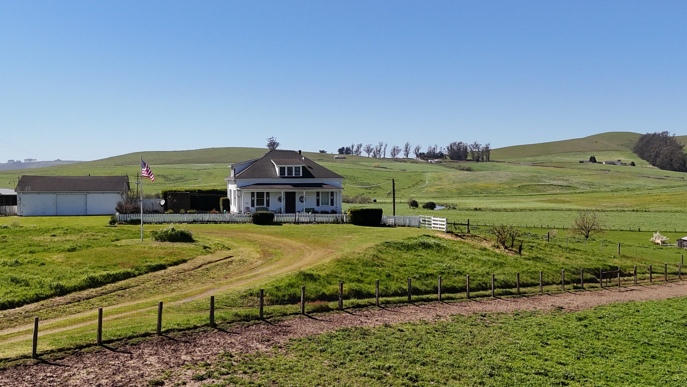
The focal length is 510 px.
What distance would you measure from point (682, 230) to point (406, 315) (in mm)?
47326

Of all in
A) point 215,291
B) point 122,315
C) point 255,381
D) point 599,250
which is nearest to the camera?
point 255,381

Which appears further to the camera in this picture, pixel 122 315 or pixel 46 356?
pixel 122 315

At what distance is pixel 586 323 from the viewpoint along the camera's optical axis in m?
21.5

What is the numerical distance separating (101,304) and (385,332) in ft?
38.0

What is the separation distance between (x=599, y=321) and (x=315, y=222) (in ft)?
98.1

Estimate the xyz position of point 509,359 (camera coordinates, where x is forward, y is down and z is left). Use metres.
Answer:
(16.38, 5.35, -5.36)

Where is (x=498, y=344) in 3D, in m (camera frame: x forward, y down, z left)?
(17.94, 5.34, -5.49)

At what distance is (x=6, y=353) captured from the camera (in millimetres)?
14695

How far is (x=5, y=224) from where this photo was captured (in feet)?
144

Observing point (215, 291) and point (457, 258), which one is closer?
point (215, 291)

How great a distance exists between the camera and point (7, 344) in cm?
1570

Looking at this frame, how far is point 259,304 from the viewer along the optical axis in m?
22.0

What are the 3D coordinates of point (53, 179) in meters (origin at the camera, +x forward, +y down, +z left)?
(60.59, -1.62, 34.60)

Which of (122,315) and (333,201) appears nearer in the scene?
(122,315)

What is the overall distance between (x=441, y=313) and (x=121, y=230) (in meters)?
26.4

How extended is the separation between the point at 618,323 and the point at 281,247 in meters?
20.5

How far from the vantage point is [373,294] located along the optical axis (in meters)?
25.2

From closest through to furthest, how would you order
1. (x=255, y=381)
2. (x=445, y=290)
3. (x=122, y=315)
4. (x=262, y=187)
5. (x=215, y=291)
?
(x=255, y=381) → (x=122, y=315) → (x=215, y=291) → (x=445, y=290) → (x=262, y=187)

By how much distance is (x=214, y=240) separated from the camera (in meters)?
35.7

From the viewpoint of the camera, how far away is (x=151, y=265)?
26.3 meters

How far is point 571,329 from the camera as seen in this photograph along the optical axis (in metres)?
20.5

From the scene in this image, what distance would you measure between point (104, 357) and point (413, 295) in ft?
50.1
